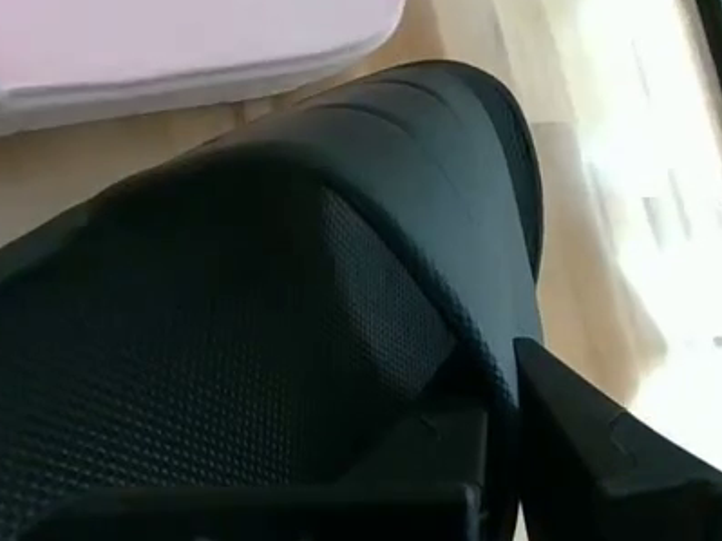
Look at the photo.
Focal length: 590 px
Which is the more distant of point (x=382, y=149) and point (x=362, y=324)? -> Probably point (x=362, y=324).
is point (x=361, y=102) behind point (x=552, y=230) depth-wise
True or false? -> false
Could you work out the distance between point (x=362, y=324) and point (x=66, y=116)? -> Around 8.0 centimeters, point to point.
